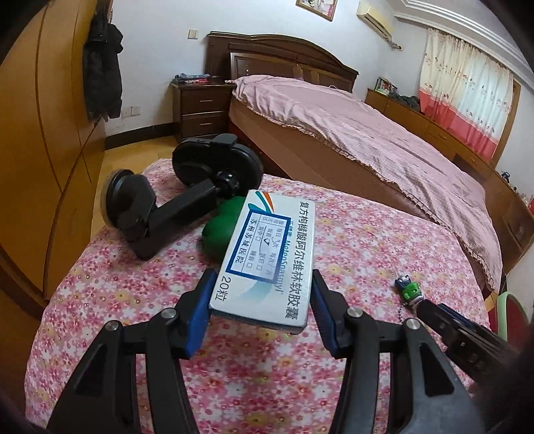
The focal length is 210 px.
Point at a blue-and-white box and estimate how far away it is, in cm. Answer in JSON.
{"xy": [264, 280], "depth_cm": 10.2}
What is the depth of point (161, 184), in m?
0.241
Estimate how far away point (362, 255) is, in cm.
20.9
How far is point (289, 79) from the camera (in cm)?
156.9
